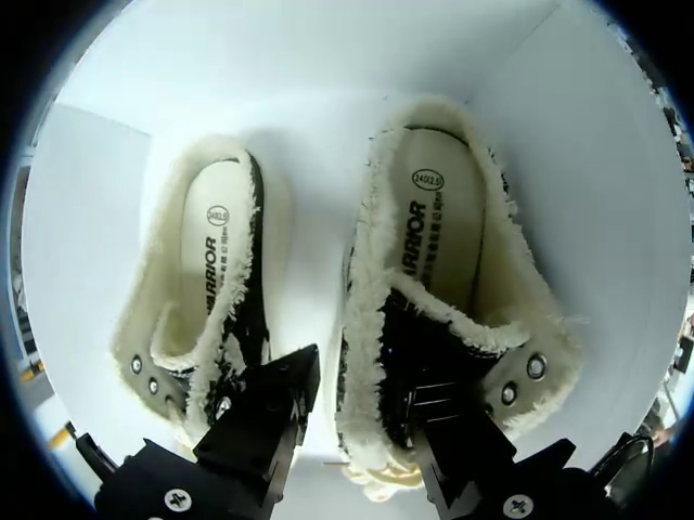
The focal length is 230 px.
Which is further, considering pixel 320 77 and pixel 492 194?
pixel 320 77

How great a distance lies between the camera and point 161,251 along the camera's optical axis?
0.10 meters

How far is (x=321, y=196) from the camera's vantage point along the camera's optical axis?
137mm

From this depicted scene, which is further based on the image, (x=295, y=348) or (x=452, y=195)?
(x=295, y=348)

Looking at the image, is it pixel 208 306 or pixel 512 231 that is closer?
pixel 512 231

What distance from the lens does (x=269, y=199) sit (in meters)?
0.14

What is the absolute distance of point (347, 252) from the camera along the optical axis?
0.461ft

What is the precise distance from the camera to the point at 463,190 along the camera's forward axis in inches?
4.23

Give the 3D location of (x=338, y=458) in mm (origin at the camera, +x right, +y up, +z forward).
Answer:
(-14, -190, 168)

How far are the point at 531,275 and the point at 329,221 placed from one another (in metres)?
0.11

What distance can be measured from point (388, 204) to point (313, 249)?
7.1 cm

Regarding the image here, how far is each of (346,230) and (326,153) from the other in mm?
52

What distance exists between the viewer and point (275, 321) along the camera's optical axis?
0.483ft

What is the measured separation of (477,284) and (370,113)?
12.8cm

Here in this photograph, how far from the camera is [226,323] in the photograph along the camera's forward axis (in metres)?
0.07

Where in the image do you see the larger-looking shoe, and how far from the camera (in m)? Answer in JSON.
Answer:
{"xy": [433, 248], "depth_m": 0.117}

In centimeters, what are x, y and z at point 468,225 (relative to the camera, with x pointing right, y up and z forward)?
(6.2, 2.2, 11.0)

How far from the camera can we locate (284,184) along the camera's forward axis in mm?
136
